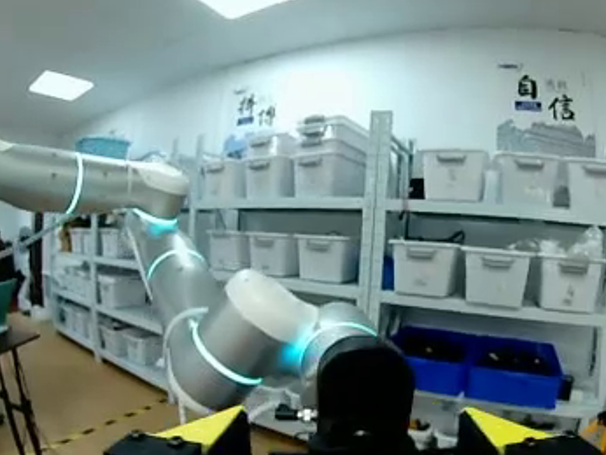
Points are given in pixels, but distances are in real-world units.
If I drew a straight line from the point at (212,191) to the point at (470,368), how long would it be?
I get 171 cm.
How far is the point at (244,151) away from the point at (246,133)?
roughly 15 cm
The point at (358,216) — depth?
Roughly 217 cm from the viewpoint.
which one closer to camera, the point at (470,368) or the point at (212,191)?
The closer one is the point at (470,368).
